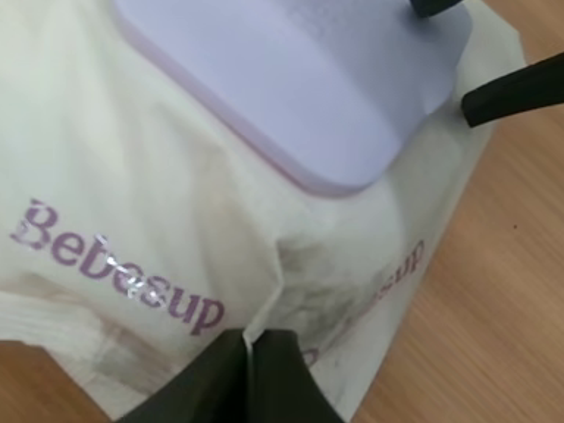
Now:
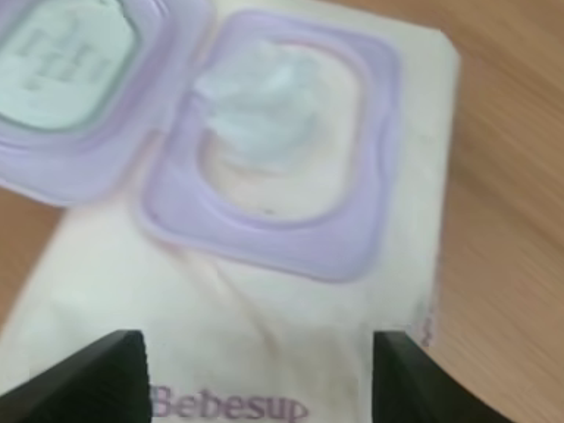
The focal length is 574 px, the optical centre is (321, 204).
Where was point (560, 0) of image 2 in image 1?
out of view
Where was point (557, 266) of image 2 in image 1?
[481, 210]
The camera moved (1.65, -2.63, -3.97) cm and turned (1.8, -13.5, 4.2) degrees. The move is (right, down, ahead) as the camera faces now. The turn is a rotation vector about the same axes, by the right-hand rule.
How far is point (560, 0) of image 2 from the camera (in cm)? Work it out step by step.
In image 1: out of view, so can't triangulate
Estimated depth ≈ 41.2 cm
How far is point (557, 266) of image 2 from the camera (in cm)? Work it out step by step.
In image 1: (481, 210)
Lens distortion: small
With the camera's turn undone = (481, 210) rotated by (-1.8, 13.5, -4.2) degrees = (641, 211)
Disparity in x = 641 - 557 = 84 px
Pixels from centre = 641 - 321 = 320 px
Depth = (focal length × move right - pixels from centre × move ahead) / disparity = (574 × 1.65 - 320 × (-3.97)) / 84 = (947.1 - (-1270.4)) / 84 = 2217.5 / 84 = 26.4 cm
